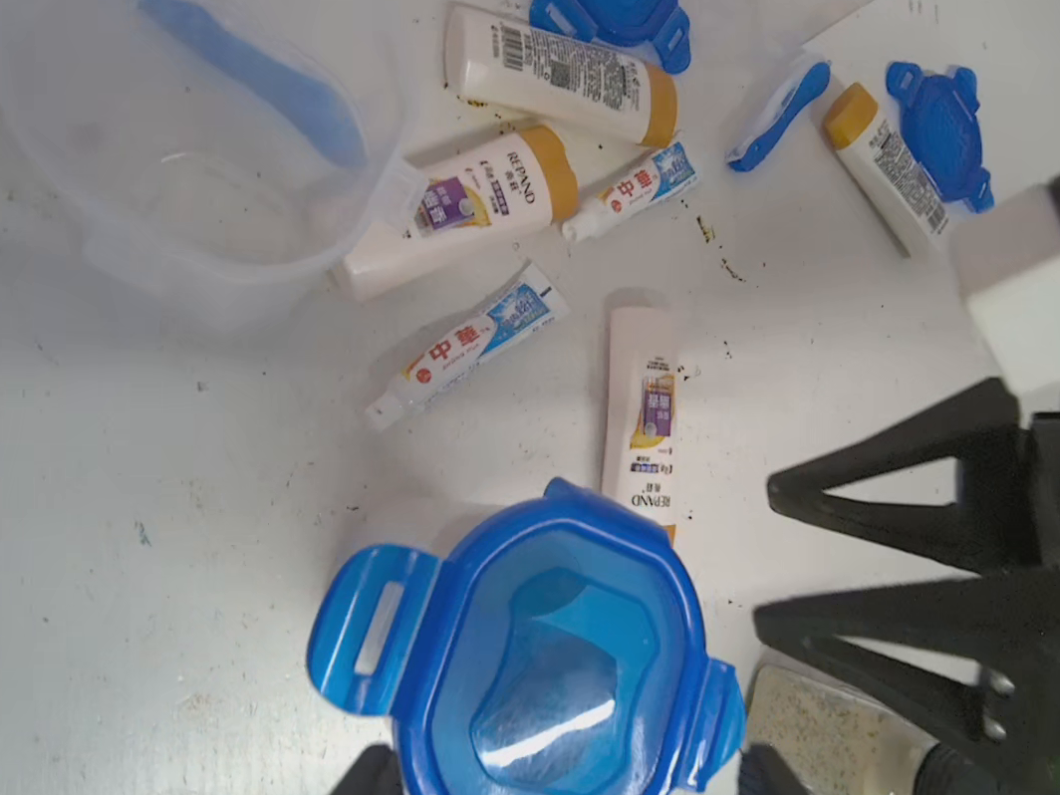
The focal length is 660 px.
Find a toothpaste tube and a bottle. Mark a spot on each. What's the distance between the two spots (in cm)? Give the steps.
Toothpaste tube: at (529, 306), depth ≈ 31.9 cm
Bottle: at (529, 70), depth ≈ 31.1 cm
Difference across the image ≈ 10.2 cm
Depth difference = 31.9 - 31.1 = 0.8 cm
Distance = √(difference across the image² + depth difference²) = √(10.2² + 0.8²) = 10.2 cm
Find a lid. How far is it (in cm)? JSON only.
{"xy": [536, 667], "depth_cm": 16.6}
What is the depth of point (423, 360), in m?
0.294
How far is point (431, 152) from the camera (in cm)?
31.4
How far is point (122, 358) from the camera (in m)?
0.250
